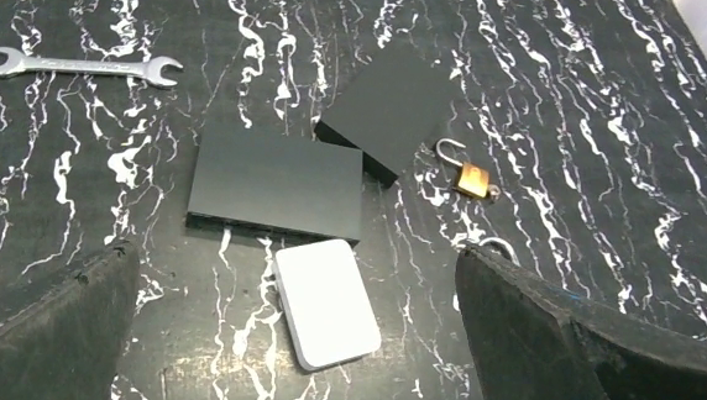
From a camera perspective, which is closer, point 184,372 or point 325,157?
point 184,372

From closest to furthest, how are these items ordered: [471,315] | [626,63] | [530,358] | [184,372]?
[530,358] → [471,315] → [184,372] → [626,63]

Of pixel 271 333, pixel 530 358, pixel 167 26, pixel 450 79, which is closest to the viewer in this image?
pixel 530 358

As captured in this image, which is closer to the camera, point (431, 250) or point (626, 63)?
point (431, 250)

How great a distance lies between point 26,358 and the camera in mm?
85

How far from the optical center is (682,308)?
24.22 inches

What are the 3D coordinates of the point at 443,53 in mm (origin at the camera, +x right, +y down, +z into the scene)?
(111, -184, 681)

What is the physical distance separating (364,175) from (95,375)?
45.3 cm

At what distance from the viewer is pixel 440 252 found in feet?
1.793

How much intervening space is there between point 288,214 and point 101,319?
1.193ft

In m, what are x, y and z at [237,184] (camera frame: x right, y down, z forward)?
(-0.105, -0.014, 0.479)

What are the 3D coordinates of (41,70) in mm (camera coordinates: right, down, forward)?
(-305, -126, 492)

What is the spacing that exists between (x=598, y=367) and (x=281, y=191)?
42.1cm

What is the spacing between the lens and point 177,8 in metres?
0.581

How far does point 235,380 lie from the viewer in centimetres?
42.8

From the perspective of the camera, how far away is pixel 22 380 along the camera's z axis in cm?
8.4

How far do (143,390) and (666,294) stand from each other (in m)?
0.551

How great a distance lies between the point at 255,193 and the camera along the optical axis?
0.481 metres

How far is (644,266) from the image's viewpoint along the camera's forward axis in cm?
62.5

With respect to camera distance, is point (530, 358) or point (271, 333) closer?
point (530, 358)

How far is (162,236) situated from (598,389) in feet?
1.411

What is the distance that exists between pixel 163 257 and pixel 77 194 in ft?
0.316

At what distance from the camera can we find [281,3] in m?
0.633
